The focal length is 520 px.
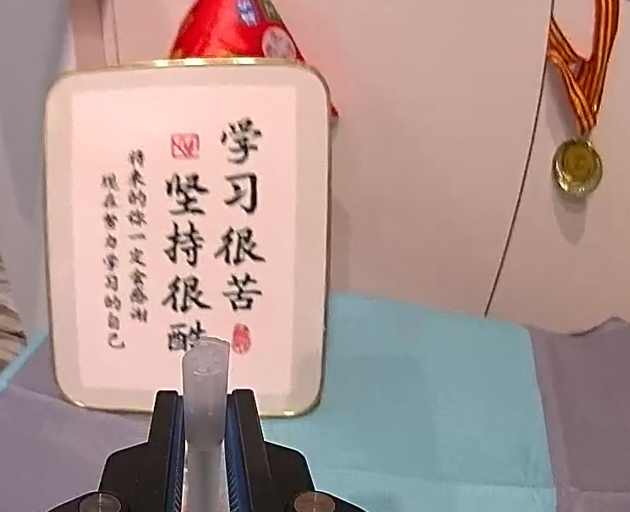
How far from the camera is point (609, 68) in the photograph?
486 millimetres

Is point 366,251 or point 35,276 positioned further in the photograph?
point 35,276

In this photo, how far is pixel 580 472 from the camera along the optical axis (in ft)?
1.083

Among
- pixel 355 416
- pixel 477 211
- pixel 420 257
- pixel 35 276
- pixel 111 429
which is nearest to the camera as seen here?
pixel 111 429

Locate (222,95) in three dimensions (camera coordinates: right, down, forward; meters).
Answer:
(-0.057, -0.104, 0.323)

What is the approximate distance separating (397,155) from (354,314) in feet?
0.745

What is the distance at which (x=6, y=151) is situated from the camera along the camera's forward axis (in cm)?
65.3

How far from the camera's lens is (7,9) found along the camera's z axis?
1.738ft

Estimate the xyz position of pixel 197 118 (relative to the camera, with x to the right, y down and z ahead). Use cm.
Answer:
(-7.4, -8.9, 32.3)

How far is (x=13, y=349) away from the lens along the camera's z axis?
101.0 centimetres

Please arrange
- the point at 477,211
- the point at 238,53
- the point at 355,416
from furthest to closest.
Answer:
the point at 477,211 > the point at 238,53 > the point at 355,416

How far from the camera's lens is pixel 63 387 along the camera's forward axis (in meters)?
0.335

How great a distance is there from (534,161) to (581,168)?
2.27 inches

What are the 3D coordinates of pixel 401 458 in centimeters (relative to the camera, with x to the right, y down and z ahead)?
(6.4, 13.7, 33.8)

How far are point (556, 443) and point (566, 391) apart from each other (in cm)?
6.2

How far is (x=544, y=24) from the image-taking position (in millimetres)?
484

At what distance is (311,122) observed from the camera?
0.332 m

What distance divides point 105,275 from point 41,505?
0.529 feet

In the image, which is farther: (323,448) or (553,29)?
(553,29)

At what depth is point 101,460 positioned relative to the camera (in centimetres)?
30.6

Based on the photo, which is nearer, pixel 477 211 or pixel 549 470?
pixel 549 470

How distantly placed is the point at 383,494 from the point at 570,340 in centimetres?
26.1
